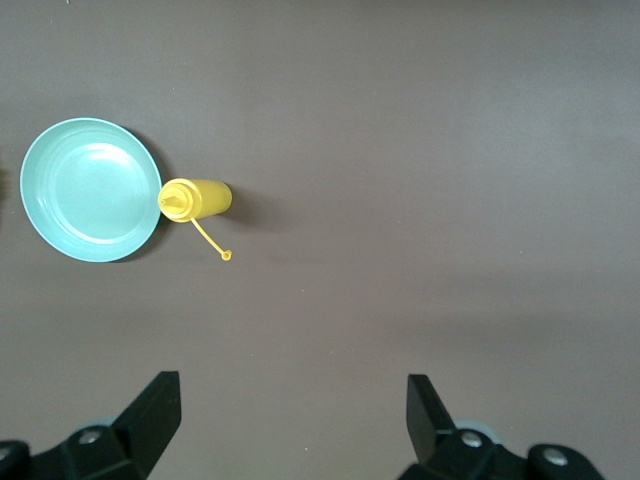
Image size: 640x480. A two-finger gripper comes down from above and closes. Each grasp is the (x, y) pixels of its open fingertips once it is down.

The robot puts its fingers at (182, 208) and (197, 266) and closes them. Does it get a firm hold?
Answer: No

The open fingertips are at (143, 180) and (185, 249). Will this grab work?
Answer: No

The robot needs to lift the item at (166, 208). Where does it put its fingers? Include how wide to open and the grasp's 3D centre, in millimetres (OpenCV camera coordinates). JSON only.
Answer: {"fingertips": [[185, 172], [189, 232]], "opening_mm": 66, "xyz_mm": [-150, -44, 430]}

